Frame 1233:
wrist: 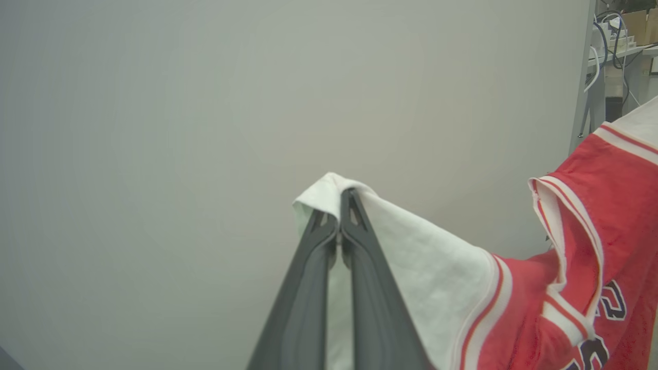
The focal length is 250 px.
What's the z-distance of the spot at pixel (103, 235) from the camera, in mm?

334

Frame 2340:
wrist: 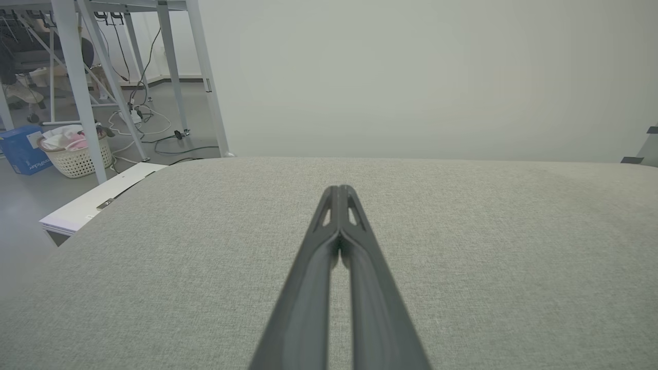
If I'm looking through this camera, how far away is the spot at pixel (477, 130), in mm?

654

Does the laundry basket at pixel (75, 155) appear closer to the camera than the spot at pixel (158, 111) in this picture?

yes

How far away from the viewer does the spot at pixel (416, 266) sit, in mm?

251

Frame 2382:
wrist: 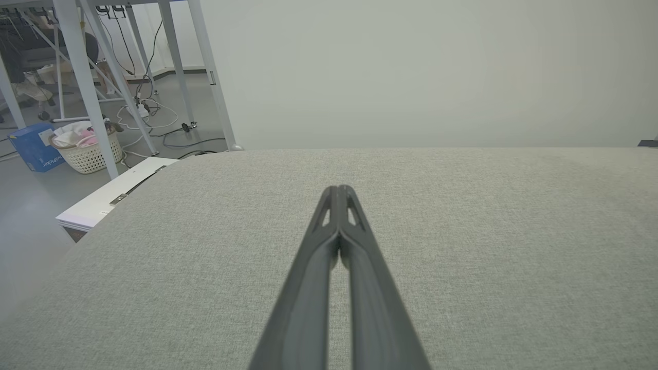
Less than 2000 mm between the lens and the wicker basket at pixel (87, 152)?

yes

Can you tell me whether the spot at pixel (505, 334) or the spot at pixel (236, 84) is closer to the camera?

spot at pixel (505, 334)

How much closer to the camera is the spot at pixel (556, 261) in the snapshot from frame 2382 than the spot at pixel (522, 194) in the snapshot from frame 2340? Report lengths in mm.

118

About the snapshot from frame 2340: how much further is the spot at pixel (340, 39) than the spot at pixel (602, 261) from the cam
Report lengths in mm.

320

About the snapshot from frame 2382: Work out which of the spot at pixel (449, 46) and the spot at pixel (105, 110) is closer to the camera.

spot at pixel (449, 46)

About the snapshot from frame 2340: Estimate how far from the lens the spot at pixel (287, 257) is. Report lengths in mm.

264

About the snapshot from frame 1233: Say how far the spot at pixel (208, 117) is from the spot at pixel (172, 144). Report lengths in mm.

61

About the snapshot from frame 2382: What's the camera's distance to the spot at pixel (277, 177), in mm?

388

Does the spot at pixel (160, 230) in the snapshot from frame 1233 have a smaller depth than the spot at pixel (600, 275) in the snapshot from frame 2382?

no

